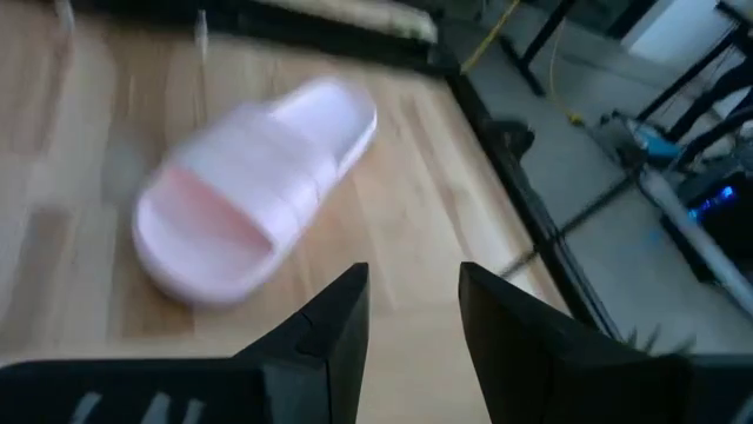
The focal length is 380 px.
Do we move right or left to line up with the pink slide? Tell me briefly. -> For alignment with the pink slide, the direction of travel is left.
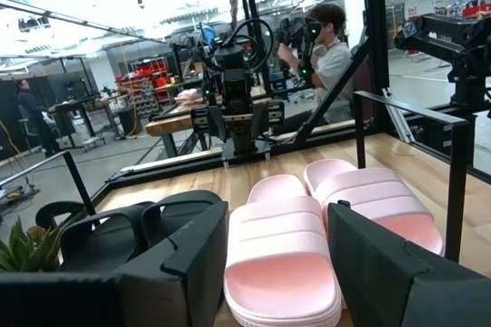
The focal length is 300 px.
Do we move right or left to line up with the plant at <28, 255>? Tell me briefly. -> For alignment with the plant at <28, 255>, the direction of travel is left.
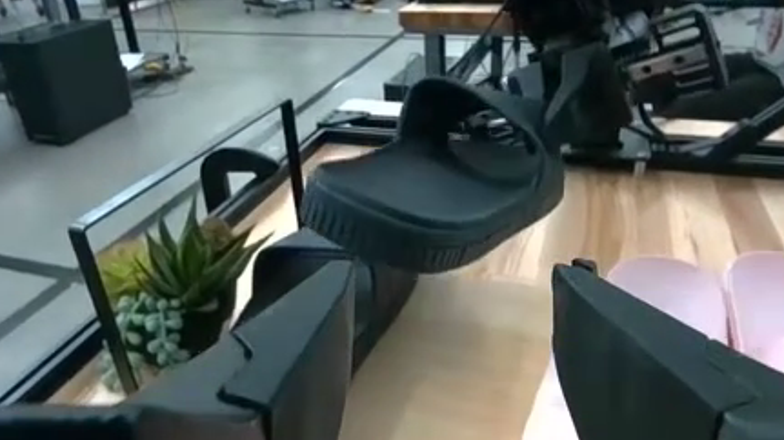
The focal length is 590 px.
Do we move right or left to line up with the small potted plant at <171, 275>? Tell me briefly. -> For alignment with the small potted plant at <171, 275>, the direction of travel is left.
